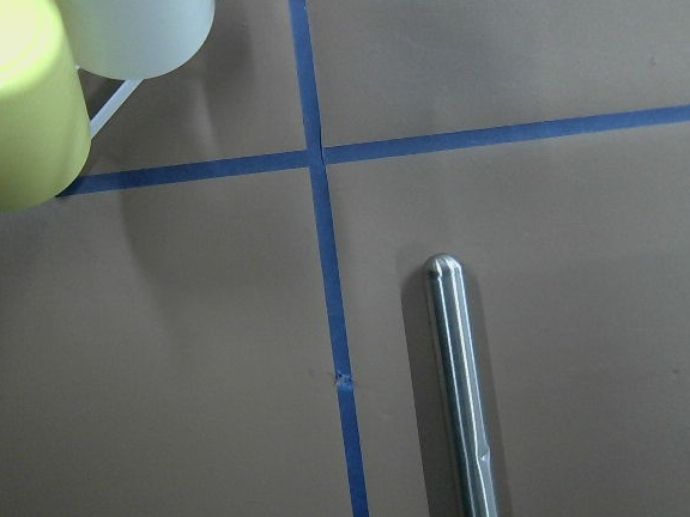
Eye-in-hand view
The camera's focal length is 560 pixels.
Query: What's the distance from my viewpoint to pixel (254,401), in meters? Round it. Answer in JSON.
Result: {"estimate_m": 0.33}
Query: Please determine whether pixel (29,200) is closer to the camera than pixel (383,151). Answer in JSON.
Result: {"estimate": true}
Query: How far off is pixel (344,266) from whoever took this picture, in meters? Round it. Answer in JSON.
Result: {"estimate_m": 0.33}
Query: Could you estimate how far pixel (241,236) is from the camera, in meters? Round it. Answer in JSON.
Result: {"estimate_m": 0.32}
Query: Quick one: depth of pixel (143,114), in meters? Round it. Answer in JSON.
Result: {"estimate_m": 0.31}
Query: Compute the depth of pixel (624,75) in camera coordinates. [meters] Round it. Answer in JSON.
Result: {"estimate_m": 0.33}
